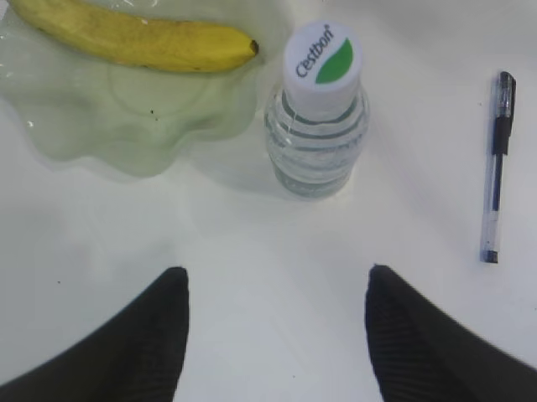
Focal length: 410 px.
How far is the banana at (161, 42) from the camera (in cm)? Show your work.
Actual span ≈ 18.2 cm
Edge pixels: (22, 18), (252, 58)
Span in the image = √((252 - 22)² + (58 - 18)²) = 233 px
Distance = focal length × actual span / span in the image = 410 × 18.2 / 233 = 32.0 cm
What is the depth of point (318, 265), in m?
0.318
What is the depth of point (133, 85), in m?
0.361
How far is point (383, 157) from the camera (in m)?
0.332
